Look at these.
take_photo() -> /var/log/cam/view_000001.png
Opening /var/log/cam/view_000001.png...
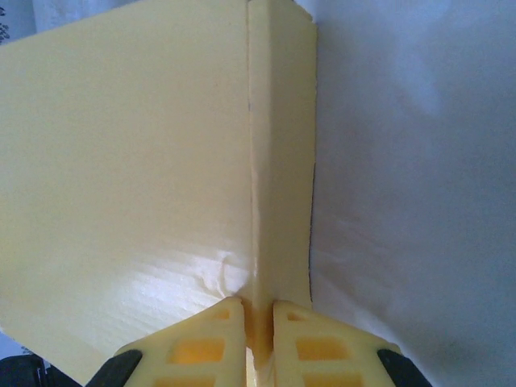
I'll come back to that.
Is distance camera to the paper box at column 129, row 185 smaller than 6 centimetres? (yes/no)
no

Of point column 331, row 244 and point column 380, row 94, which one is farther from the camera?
point column 331, row 244

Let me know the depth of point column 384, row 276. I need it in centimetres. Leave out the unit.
8.9

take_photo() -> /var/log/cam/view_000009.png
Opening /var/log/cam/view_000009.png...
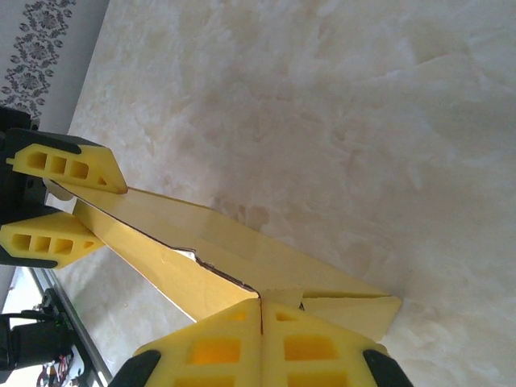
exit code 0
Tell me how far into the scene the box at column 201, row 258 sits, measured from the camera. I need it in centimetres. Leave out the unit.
12.6

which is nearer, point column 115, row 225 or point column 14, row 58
point column 115, row 225

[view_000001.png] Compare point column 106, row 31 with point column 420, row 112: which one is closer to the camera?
point column 420, row 112

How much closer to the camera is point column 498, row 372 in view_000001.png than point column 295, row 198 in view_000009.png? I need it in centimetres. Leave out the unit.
20.4

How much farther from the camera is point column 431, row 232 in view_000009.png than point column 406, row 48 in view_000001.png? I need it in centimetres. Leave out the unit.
13.1

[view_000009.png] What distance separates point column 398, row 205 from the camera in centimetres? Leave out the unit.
22.1

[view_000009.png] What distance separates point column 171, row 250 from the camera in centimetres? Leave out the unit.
14.1

